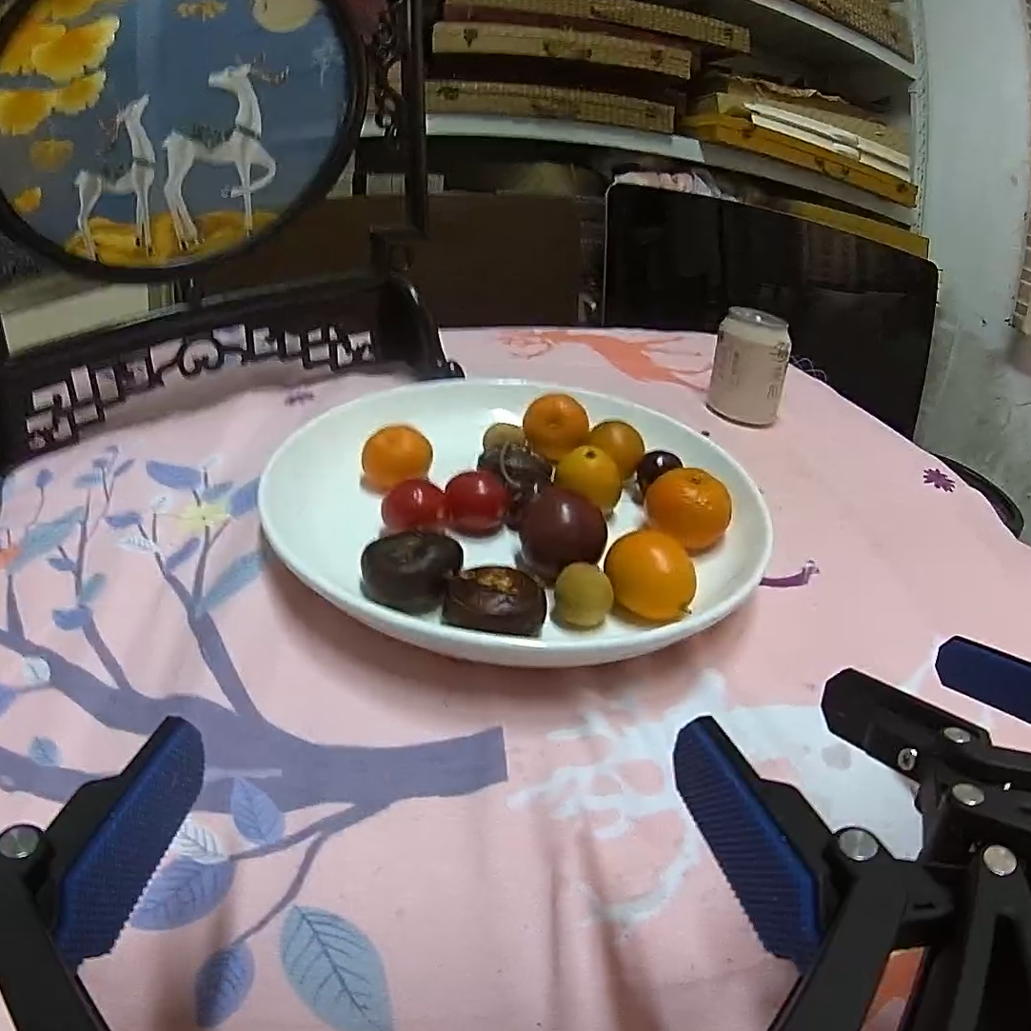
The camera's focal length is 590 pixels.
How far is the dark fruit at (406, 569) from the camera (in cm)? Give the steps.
True size ≈ 3.7 cm
Endpoints: (361, 560), (450, 578)
Size in pixels = √((450 - 361)² + (578 - 560)²) = 91 px
Distance from the camera = focal length · true size / size in pixels = 590 · 3.7 / 91 = 24.0 cm
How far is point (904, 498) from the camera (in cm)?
33.3
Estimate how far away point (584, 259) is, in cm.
108.0
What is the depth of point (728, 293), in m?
1.030
